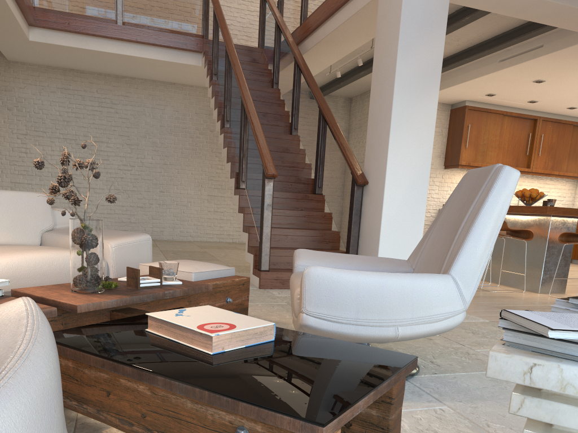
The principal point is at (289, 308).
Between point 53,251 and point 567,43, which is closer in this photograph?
point 53,251

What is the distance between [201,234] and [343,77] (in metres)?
3.87

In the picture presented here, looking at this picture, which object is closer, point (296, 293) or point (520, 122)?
point (296, 293)

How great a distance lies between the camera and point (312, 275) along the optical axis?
1.91m

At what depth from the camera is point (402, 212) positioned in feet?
14.6

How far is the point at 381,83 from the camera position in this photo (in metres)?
4.39

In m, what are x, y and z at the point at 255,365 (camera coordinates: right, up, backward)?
(-0.09, -0.15, -1.28)

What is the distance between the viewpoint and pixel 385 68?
433cm

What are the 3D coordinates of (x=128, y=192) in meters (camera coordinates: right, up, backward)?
(-2.97, 2.15, -9.13)

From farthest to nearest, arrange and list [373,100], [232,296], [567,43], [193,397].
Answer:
[567,43] → [373,100] → [232,296] → [193,397]

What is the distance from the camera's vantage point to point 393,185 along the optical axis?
4.38m

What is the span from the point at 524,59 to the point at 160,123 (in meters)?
6.04

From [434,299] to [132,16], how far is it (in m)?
7.42

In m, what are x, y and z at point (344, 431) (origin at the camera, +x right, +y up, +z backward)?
(0.17, -0.37, -1.48)

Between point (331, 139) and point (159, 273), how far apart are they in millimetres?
3762

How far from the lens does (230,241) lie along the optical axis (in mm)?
9908

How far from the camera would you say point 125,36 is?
726 centimetres

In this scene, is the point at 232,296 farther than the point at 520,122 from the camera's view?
No

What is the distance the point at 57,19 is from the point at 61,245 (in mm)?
5471

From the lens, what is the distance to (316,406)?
104 centimetres

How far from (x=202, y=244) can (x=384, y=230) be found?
525 cm

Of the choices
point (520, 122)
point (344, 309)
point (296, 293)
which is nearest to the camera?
point (344, 309)

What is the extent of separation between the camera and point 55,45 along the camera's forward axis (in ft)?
23.5
